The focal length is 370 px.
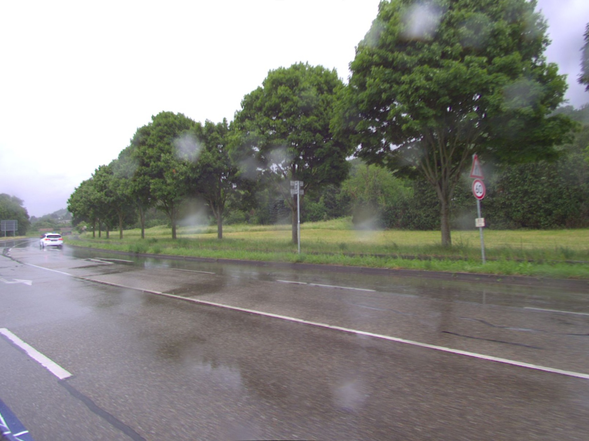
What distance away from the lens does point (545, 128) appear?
43.8 ft

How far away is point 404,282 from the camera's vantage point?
1175 cm

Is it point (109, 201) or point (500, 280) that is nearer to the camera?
point (500, 280)

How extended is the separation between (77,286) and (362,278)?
881 centimetres

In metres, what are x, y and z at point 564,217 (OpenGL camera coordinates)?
(27.07, 0.34, -37.91)

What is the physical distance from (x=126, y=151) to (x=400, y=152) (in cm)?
3532

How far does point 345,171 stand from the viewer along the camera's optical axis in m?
21.2

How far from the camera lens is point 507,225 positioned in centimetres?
4084

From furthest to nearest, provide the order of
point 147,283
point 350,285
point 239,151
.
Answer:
point 239,151 > point 350,285 > point 147,283

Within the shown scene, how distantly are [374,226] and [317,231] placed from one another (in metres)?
9.17

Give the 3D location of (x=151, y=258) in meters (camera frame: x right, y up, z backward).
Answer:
(-8.92, -2.32, -22.53)

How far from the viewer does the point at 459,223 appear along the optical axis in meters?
43.9

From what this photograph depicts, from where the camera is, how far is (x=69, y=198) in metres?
73.6

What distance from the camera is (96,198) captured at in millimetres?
47808

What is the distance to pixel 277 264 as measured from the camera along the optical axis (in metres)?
15.0

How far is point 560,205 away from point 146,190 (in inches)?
1623

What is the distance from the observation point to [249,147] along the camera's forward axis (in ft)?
71.2

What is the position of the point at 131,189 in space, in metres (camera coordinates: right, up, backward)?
(-15.68, 2.87, -34.80)

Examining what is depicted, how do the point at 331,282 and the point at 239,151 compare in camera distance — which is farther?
the point at 239,151

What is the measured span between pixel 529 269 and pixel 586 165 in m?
39.1

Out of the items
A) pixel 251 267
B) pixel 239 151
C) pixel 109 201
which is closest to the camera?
pixel 251 267

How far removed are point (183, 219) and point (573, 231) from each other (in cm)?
3735

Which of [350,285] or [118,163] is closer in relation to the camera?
[350,285]
